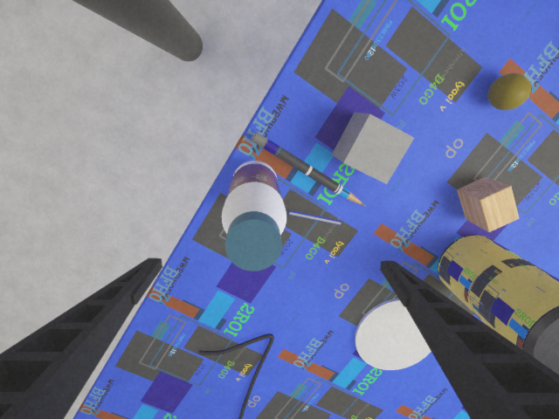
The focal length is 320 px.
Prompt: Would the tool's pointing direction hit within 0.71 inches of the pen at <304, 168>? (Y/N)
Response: N

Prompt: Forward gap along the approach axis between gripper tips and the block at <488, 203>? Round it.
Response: ~13 centimetres

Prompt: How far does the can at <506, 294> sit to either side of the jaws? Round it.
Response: Right: 18 centimetres

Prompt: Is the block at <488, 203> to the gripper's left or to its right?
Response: Right

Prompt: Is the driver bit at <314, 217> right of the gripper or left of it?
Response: Right

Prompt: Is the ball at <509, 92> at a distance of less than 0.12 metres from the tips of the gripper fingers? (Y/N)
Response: N

